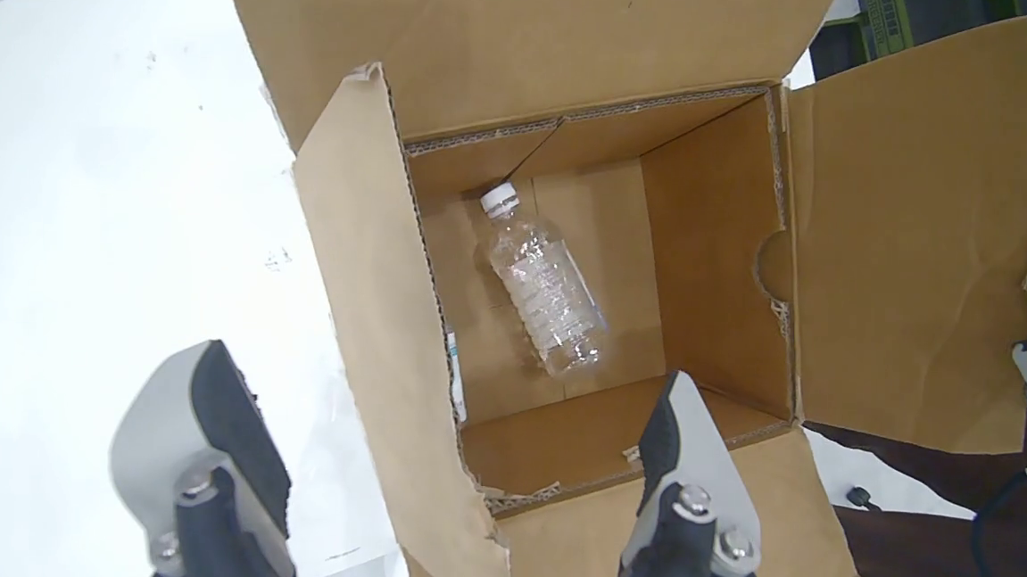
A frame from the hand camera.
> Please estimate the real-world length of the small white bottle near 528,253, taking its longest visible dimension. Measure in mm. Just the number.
175
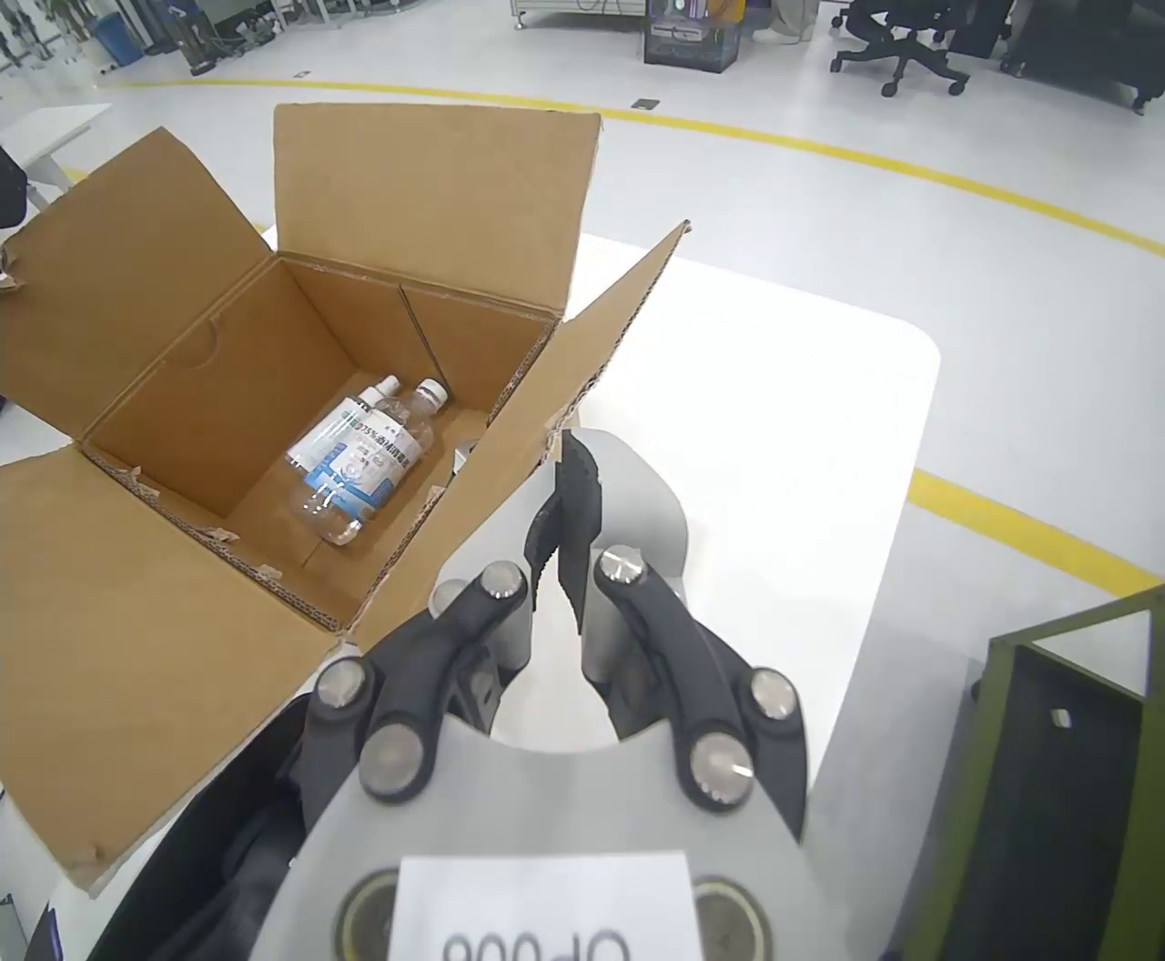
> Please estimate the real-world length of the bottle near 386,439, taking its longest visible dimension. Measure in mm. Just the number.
173
